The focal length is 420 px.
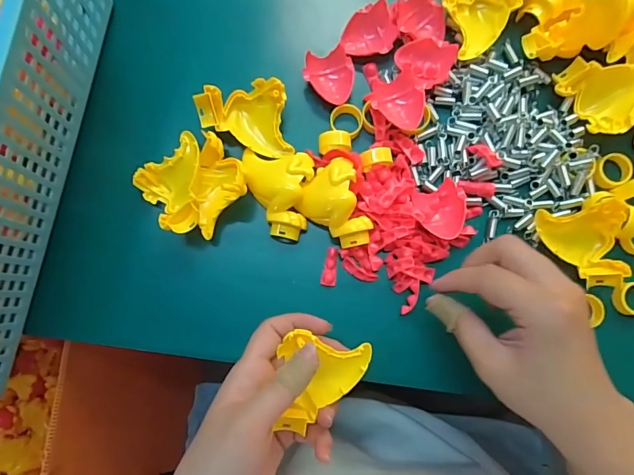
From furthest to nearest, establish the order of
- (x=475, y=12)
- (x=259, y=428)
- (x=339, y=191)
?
(x=475, y=12) → (x=339, y=191) → (x=259, y=428)

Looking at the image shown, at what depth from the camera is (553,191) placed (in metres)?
0.33

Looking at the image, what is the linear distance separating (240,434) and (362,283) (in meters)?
0.15

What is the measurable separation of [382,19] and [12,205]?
306 mm

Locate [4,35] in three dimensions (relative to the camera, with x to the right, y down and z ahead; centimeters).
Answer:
(-16.9, -10.9, 23.9)

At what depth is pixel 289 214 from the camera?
0.32 metres

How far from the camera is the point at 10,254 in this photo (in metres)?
0.29

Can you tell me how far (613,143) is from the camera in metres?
0.34

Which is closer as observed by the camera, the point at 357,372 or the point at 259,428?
the point at 259,428

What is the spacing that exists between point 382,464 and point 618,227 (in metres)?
0.26

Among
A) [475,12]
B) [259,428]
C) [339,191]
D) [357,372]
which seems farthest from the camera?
[475,12]

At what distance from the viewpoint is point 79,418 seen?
36.2cm

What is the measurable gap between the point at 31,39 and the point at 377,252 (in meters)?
0.27

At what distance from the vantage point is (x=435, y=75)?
34.1 centimetres

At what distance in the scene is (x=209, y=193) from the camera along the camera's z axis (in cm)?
33.9

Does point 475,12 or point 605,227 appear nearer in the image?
point 605,227

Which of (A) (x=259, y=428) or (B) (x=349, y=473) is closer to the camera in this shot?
(A) (x=259, y=428)

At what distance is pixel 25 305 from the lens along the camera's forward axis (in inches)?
12.50

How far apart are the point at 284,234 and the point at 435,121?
0.496 feet

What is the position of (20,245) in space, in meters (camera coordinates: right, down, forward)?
(-0.210, 0.006, 0.298)

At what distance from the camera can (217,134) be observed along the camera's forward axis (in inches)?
13.26

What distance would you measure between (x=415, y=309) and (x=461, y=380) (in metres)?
0.06

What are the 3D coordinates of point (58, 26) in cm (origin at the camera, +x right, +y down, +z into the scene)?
(-17.3, -14.0, 29.5)
